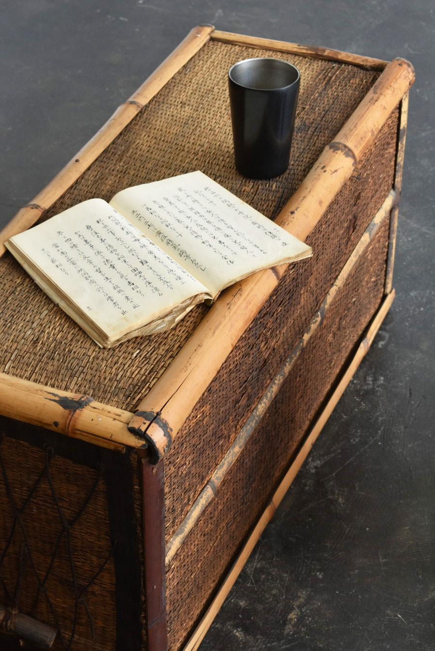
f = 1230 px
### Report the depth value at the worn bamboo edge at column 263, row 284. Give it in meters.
1.29

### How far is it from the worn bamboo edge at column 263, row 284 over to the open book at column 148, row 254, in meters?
0.13

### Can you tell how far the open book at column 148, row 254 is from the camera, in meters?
1.31

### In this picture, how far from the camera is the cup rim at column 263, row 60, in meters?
1.44

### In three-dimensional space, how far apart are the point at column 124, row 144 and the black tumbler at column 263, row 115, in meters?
0.22

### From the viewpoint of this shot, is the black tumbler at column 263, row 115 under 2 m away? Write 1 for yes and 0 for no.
1

